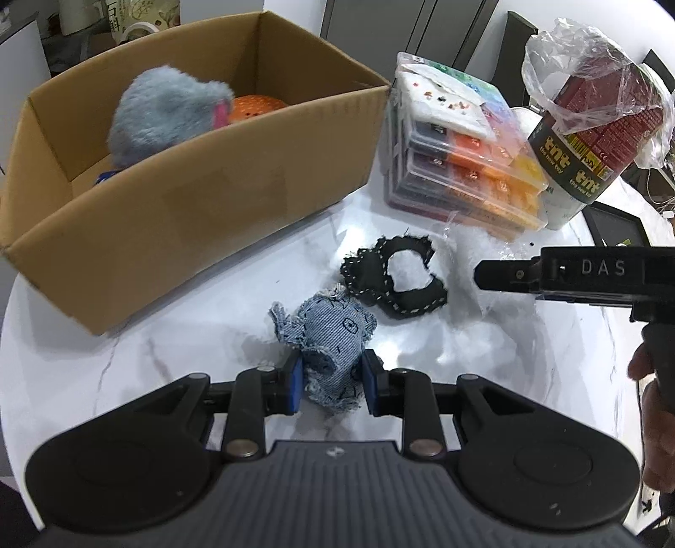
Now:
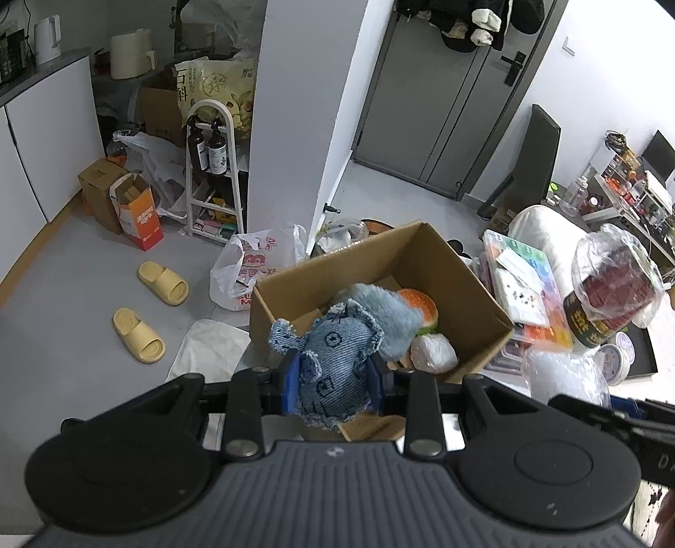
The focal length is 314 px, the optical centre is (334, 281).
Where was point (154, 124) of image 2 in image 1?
hidden
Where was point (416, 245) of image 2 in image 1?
[264, 42]
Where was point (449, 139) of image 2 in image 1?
[418, 48]
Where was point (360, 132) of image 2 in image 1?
hidden
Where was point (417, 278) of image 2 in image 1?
[272, 87]
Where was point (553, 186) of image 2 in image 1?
hidden
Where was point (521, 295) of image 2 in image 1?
[442, 98]
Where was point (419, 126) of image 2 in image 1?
[384, 37]
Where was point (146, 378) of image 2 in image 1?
hidden
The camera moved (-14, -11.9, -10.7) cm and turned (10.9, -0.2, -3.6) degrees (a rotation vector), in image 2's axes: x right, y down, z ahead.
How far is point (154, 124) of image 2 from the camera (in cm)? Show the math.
In image 1: hidden, so can't triangulate
Estimated depth: about 118.6 cm
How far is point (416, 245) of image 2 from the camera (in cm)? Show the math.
In image 1: (264, 42)
Lens distortion: too large to triangulate
Estimated depth: about 34.2 cm
